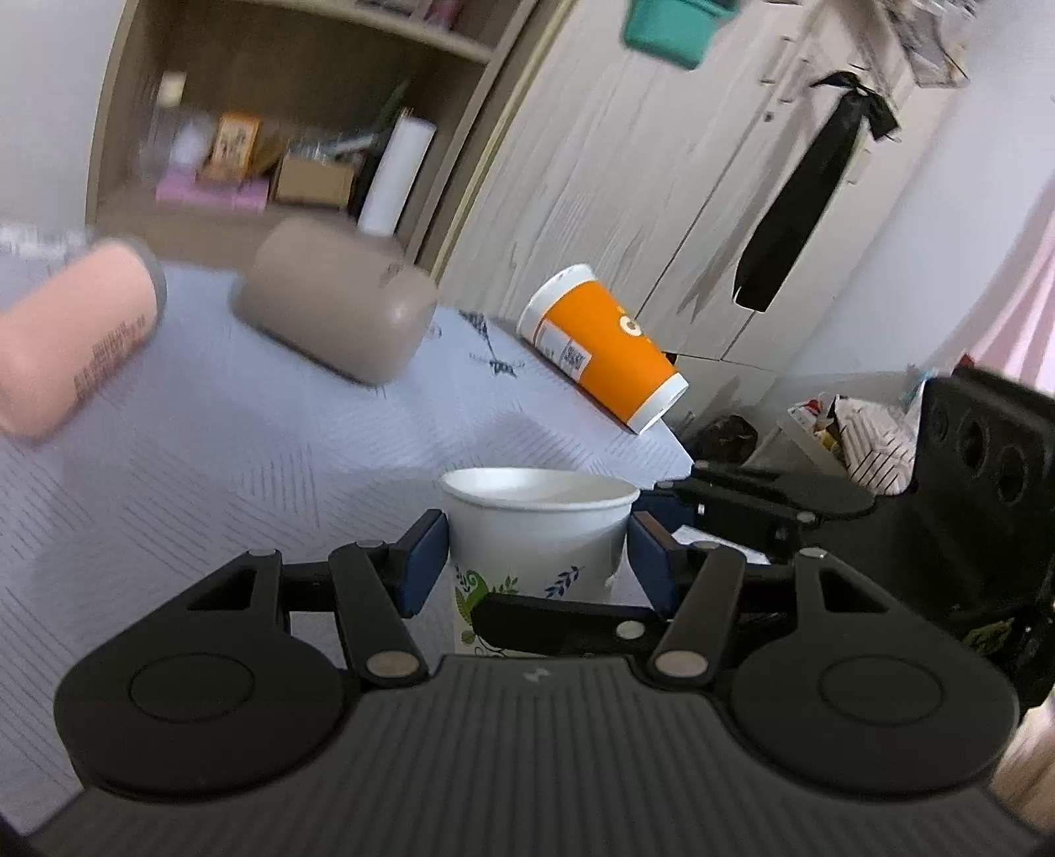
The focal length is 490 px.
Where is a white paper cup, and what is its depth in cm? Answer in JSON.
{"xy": [538, 528], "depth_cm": 12.4}
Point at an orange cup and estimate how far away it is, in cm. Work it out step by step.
Position in the image: (601, 343)
Edge pixels: (539, 289), (671, 407)
Size in the image = √((671 - 539)² + (407 - 289)²) = 177 px
Actual size ≈ 14.0 cm
Depth = focal length × actual size / size in the image = 490 × 14.0 / 177 = 38.8 cm
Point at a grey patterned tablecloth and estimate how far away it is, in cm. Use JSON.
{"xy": [198, 449], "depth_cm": 19.5}
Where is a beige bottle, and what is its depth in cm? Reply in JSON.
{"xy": [337, 310], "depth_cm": 24.7}
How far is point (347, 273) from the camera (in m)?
0.246
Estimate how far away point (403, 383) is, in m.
0.308
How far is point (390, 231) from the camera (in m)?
0.685
